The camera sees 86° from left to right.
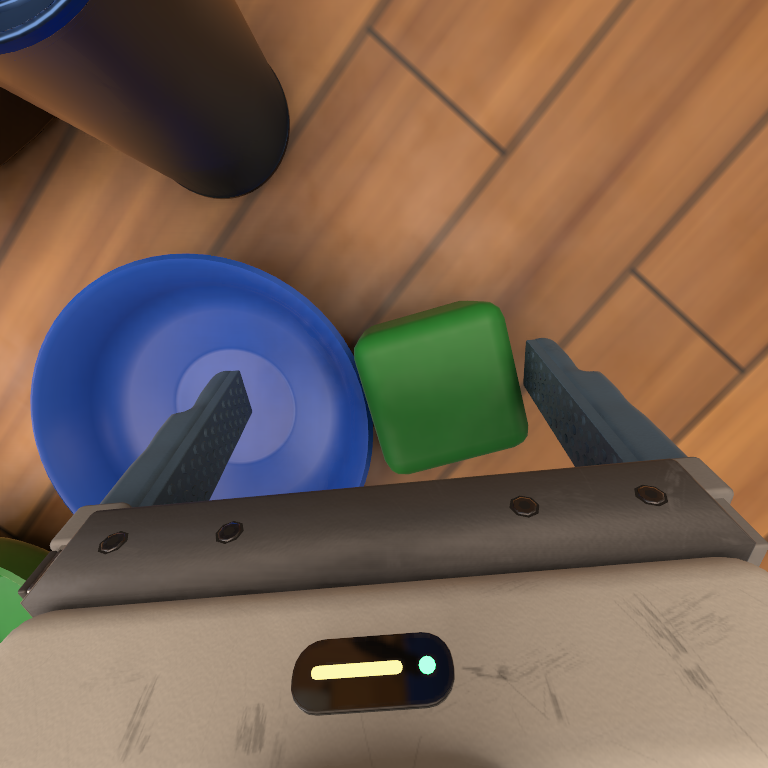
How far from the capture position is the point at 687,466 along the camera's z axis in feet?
0.289

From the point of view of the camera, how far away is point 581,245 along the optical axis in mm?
194

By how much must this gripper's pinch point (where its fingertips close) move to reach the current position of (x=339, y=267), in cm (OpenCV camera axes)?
(-2.1, -5.3, 3.4)

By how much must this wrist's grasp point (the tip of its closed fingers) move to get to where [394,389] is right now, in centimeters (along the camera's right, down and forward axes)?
(0.4, 0.5, -1.3)

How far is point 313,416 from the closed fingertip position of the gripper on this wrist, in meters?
0.054

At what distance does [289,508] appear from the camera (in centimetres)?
7.4

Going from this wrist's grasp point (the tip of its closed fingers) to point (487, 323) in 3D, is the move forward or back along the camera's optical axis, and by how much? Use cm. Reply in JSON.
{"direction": "back", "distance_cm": 1.9}

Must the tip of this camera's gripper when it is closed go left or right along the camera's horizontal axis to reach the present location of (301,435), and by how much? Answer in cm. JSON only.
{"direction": "left", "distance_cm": 4.1}

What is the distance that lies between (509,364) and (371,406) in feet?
0.174

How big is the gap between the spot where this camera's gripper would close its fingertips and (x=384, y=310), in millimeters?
50

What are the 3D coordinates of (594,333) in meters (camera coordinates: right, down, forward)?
(0.104, -0.025, 0.203)

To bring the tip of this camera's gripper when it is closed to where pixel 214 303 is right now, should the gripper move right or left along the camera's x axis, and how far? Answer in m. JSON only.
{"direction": "left", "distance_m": 0.076}

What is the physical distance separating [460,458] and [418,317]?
0.186 ft

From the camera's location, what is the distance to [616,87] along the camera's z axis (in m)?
0.180

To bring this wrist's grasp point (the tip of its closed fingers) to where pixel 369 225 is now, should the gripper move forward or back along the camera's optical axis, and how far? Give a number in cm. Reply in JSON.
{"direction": "forward", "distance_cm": 3.0}

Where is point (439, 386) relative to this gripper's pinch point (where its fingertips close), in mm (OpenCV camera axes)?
(20, 4, -14)

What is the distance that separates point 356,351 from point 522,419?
67 millimetres

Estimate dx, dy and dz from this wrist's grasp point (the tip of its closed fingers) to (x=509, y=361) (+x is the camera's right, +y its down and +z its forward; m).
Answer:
(0.046, -0.005, -0.014)

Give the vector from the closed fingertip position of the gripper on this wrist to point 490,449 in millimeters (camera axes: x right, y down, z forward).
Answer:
(41, 28, -8)

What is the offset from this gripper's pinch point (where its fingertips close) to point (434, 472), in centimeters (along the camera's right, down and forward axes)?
(2.7, 5.0, 5.5)
